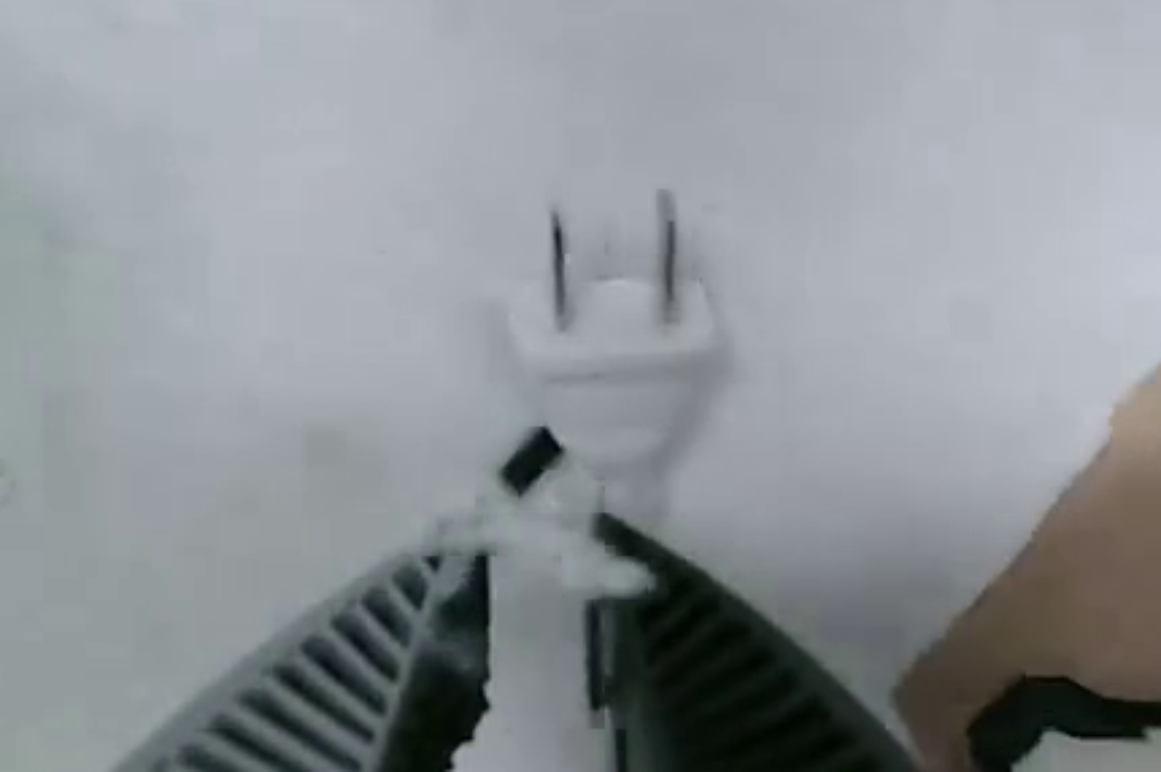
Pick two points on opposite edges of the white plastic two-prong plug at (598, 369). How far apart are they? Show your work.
True size ≈ 2.5 cm
Endpoints: (532, 393), (715, 327)
Size in pixels = sqrt((715 - 532)^2 + (393 - 327)^2) = 195 px
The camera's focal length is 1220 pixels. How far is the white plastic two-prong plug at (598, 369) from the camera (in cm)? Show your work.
Depth = focal length * true size / size in pixels = 1220 * 2.5 / 195 = 15.6 cm
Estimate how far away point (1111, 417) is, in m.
0.162
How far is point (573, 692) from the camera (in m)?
0.187
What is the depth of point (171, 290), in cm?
15.4
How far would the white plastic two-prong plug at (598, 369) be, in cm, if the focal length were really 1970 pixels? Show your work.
Depth = focal length * true size / size in pixels = 1970 * 2.5 / 195 = 25.3 cm
